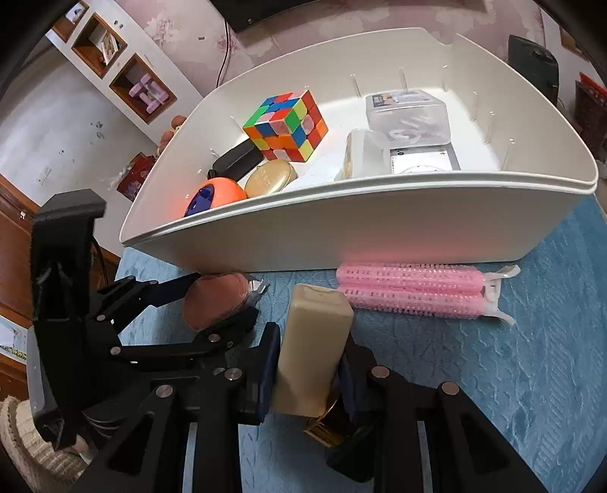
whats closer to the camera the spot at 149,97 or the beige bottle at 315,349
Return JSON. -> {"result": "beige bottle at 315,349"}
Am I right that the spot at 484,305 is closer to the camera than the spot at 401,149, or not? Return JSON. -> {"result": true}
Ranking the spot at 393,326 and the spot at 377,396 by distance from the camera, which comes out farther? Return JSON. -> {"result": "spot at 393,326"}
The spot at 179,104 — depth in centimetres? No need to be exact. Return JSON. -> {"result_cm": 84}
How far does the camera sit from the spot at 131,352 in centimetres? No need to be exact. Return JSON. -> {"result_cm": 9}
